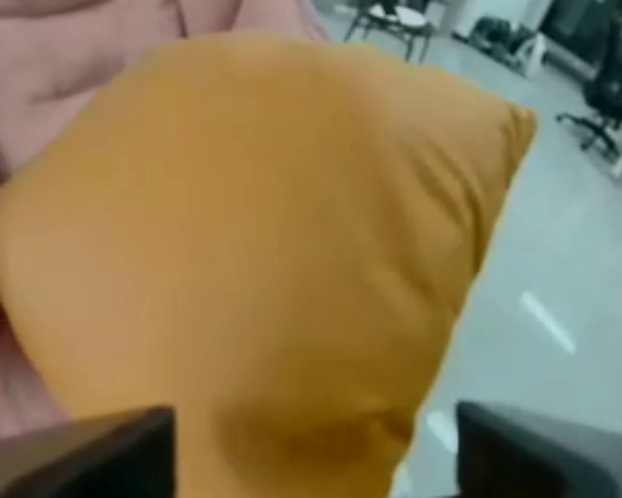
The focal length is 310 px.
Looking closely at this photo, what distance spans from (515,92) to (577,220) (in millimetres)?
1448

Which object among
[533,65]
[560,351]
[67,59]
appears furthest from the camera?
[533,65]

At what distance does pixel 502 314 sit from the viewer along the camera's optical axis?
42.59 inches

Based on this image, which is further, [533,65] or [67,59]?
[533,65]

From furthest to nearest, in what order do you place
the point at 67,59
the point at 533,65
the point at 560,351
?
1. the point at 533,65
2. the point at 560,351
3. the point at 67,59

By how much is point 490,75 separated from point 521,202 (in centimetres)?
165.8

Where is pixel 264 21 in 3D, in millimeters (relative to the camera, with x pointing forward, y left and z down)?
(384, 65, -319)

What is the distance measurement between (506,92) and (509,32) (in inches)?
44.84

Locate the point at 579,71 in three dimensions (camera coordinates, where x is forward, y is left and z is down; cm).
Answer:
(369.6, -423.8, -285.4)

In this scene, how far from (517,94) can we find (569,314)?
2074 mm

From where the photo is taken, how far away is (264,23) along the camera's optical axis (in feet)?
1.262

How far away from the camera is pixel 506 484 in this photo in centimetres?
8.4

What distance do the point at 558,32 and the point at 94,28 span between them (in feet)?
20.511

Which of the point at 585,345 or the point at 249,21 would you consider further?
the point at 585,345

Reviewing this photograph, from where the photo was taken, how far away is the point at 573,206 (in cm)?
157.0

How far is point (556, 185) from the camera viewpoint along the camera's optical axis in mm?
1647

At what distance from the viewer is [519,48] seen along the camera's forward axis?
257.3 centimetres

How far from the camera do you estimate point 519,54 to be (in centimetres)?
258.4

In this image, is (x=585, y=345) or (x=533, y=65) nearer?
(x=585, y=345)

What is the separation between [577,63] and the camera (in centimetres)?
368.3

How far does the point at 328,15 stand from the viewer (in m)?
2.581

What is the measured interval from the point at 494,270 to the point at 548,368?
0.445 meters

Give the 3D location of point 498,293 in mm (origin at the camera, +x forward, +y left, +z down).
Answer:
(1131, -746, 175)
